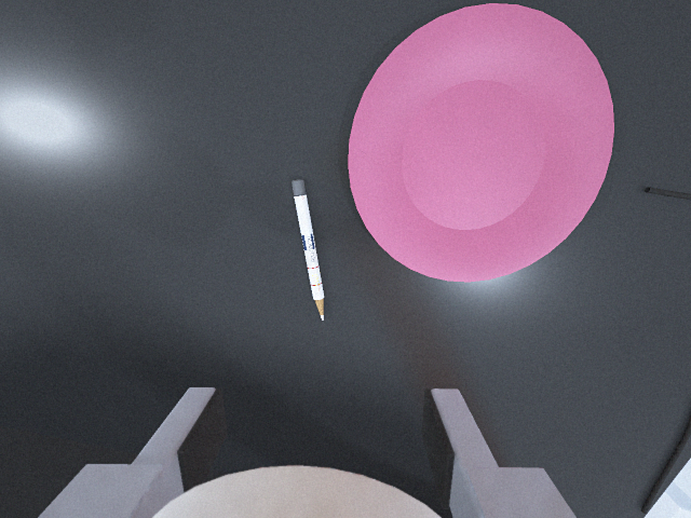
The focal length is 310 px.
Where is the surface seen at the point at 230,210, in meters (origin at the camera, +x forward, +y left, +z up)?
(0.259, 0.097, 0.040)

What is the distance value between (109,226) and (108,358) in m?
0.135

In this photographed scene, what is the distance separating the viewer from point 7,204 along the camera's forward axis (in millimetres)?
259

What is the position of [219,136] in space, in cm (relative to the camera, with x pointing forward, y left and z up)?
(24.2, 9.9, 9.6)

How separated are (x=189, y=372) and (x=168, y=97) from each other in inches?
9.72

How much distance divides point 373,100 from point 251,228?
0.139 metres

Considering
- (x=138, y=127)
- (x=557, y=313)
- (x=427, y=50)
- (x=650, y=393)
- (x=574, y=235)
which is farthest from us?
(x=650, y=393)

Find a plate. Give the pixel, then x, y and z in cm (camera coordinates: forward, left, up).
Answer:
(481, 142), at (23.9, -10.5, 9.0)

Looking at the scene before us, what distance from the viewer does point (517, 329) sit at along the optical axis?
29.0 centimetres

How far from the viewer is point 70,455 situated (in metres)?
0.532

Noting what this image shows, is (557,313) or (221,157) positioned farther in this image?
(557,313)

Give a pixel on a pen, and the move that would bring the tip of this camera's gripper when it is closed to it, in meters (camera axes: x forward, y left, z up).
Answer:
[309,243], offset (0.134, 0.021, 0.074)

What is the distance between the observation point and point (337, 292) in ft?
0.918

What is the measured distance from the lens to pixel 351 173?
9.25 inches

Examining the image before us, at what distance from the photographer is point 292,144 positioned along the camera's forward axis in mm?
244

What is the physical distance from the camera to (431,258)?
257mm

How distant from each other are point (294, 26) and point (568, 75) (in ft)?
0.648

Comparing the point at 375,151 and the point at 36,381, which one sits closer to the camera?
the point at 375,151

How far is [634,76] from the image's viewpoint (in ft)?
0.750
